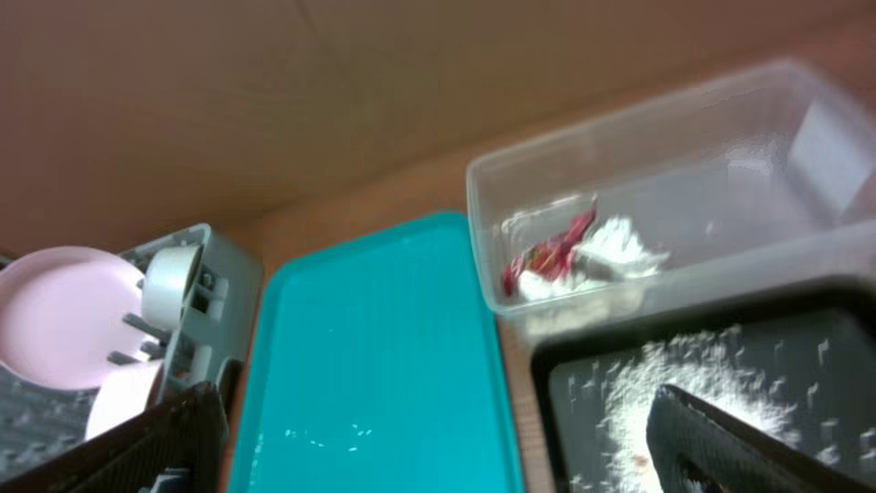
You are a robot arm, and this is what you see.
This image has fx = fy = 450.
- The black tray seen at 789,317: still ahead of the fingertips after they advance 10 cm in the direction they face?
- yes
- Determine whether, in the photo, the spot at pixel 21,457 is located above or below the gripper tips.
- below
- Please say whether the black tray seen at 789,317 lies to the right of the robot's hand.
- yes
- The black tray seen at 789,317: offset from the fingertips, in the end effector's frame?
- right by 29.6 cm, then down by 13.7 cm, then forward by 24.1 cm
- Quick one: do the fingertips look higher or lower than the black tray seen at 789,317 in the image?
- lower
